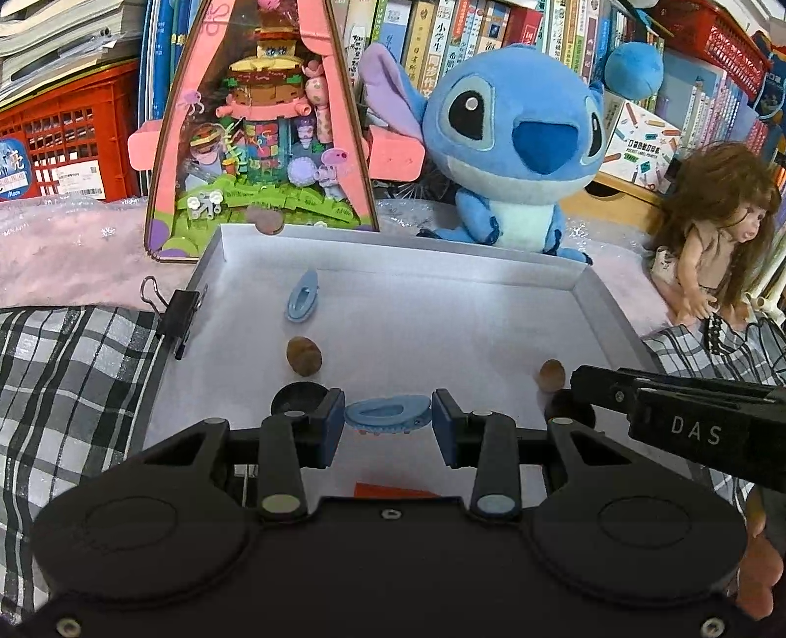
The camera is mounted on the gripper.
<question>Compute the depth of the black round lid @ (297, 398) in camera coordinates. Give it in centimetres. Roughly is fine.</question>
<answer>17 cm</answer>
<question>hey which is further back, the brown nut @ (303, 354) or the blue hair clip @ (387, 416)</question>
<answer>The brown nut</answer>
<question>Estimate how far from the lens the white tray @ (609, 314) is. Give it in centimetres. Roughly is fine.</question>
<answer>25 cm</answer>
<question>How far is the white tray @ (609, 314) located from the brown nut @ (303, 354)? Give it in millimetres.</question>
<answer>231 mm</answer>
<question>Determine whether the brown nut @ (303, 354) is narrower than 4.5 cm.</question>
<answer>Yes</answer>
